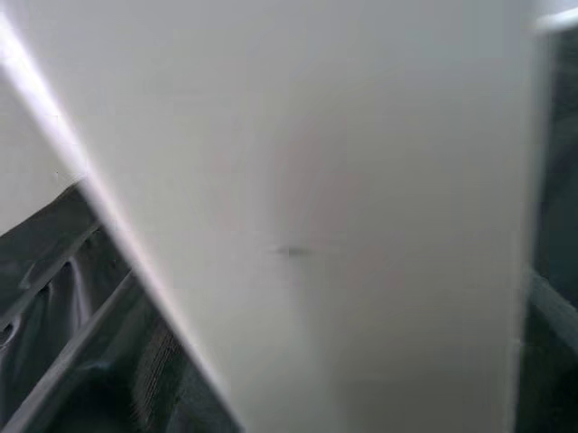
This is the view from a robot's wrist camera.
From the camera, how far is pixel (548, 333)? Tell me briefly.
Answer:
Pixel (548, 333) sits 62 millimeters from the camera.
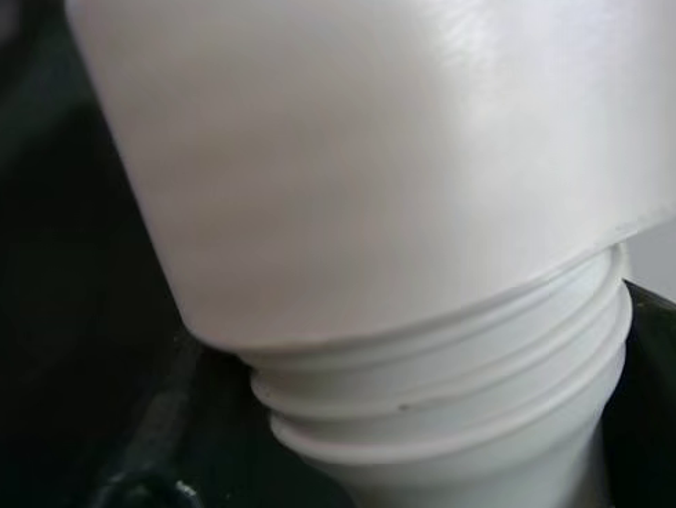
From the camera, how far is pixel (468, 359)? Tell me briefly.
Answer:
Pixel (468, 359) sits 54 millimeters from the camera.
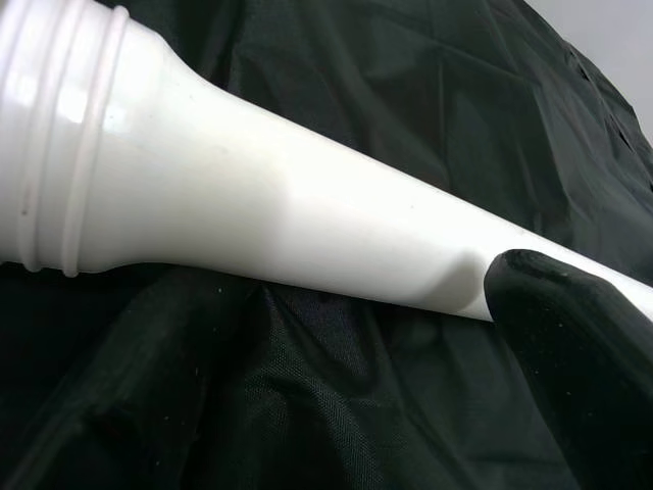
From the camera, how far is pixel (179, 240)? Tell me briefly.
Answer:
Pixel (179, 240) sits 74 millimeters from the camera.
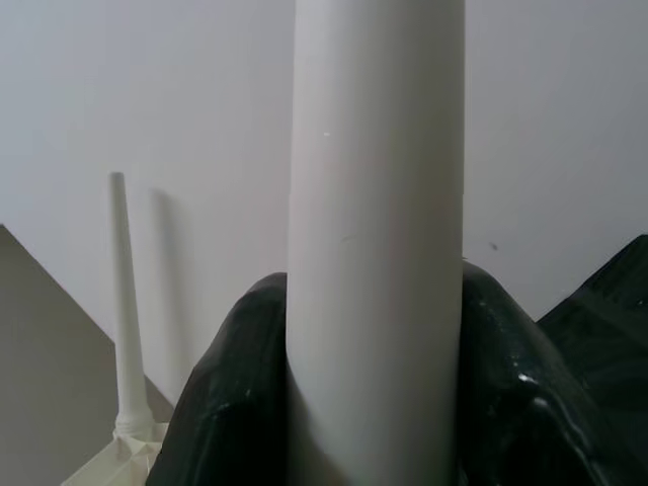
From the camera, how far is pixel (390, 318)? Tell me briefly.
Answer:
Pixel (390, 318) sits 60 millimeters from the camera.
